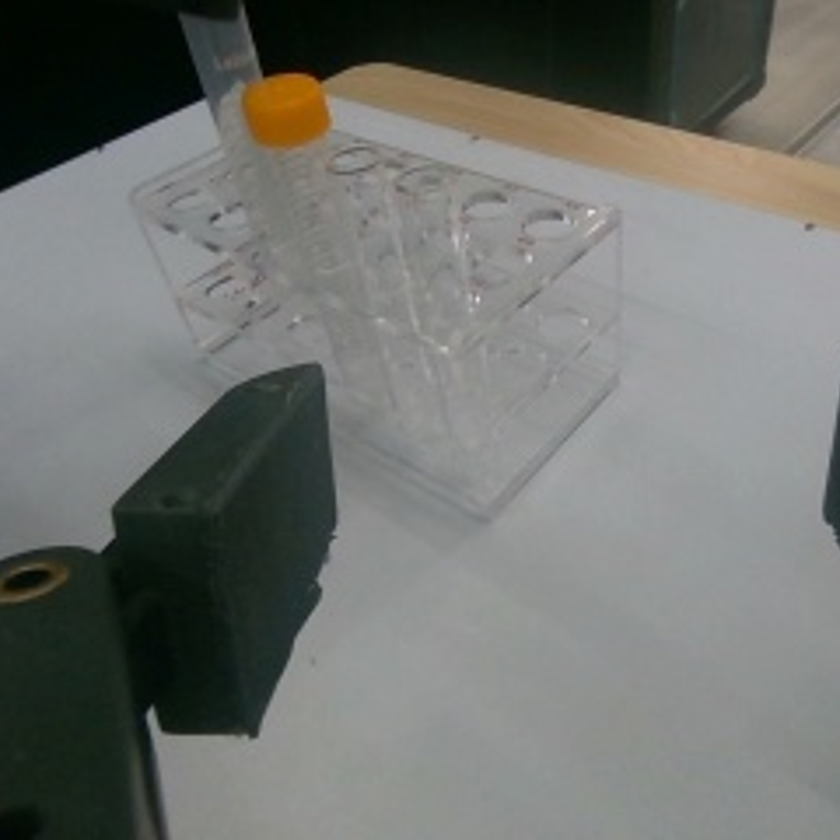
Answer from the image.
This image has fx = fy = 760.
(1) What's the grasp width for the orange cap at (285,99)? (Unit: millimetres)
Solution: approximately 20 mm
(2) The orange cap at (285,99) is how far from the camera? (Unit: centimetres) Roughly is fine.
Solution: approximately 19 cm
